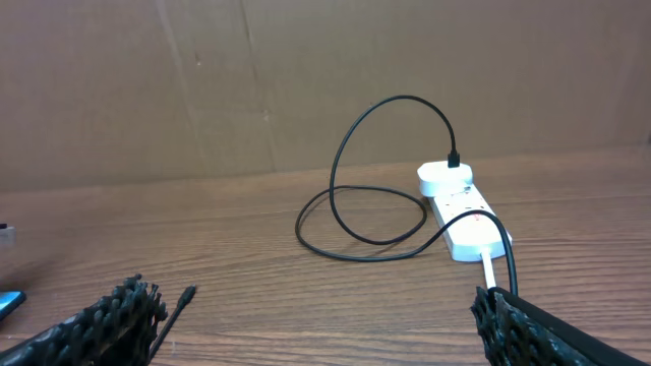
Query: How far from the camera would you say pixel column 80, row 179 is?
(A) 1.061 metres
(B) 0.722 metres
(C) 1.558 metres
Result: B
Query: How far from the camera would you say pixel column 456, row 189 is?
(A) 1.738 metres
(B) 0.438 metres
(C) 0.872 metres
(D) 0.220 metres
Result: B
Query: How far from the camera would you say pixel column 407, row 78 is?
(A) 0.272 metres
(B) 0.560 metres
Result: B
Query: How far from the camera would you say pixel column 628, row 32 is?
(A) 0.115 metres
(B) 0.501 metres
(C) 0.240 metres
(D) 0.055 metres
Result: B
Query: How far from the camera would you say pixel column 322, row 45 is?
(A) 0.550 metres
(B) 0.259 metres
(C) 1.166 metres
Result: A
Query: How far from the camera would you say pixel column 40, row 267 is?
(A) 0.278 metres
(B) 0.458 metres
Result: B
